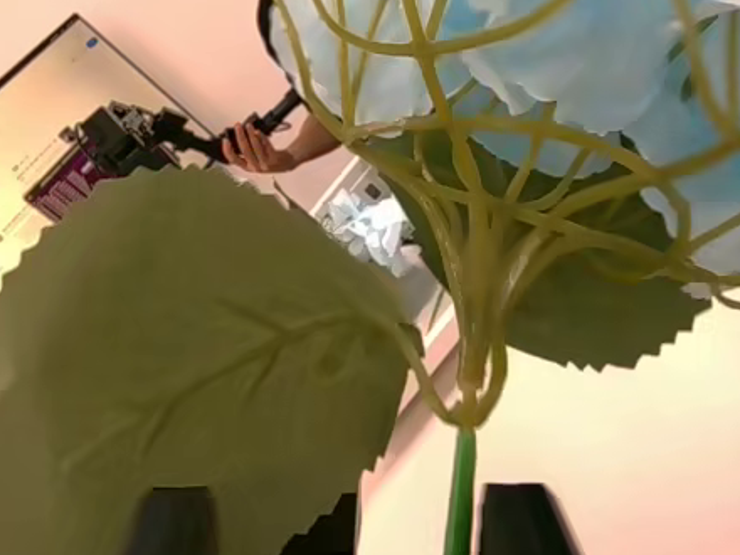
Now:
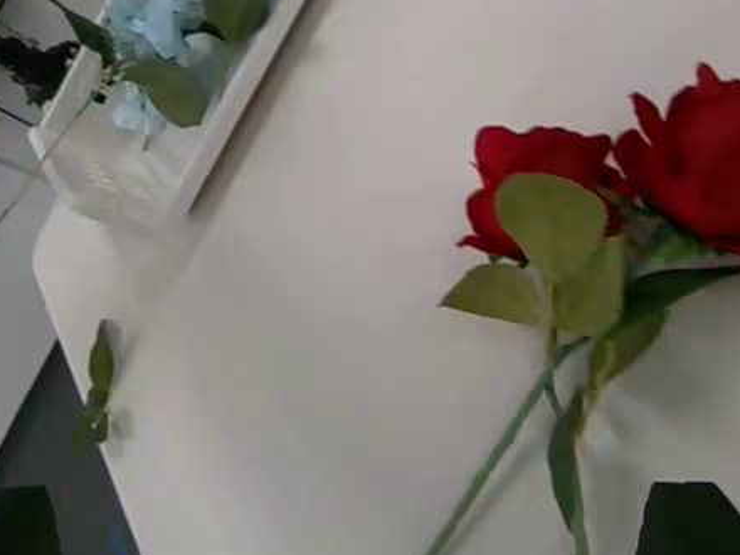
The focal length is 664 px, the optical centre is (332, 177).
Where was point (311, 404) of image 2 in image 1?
out of view
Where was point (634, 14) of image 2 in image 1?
out of view
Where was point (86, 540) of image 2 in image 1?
out of view
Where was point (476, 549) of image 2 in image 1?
out of view
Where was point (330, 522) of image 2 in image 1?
out of view
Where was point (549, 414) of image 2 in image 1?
out of view
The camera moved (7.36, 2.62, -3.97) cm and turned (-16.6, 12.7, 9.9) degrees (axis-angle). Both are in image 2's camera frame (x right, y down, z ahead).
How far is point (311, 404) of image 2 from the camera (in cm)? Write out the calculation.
Same point in image 1: out of view, so can't triangulate
Depth ~ 45.6 cm
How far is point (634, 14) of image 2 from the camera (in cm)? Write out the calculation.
Same point in image 1: out of view, so can't triangulate
Depth ~ 38.7 cm
